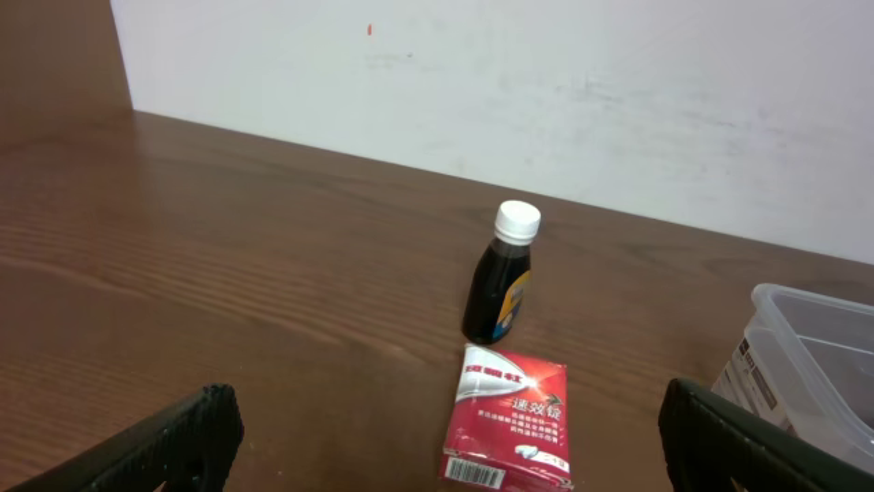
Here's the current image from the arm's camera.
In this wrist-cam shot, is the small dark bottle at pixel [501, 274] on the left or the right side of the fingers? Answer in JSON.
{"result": "right"}
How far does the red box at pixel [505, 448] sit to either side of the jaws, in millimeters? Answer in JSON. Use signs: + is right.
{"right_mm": 35}
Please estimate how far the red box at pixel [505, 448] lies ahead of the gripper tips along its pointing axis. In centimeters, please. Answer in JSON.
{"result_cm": 9}
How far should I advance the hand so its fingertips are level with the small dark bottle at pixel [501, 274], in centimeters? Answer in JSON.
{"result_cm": 21}
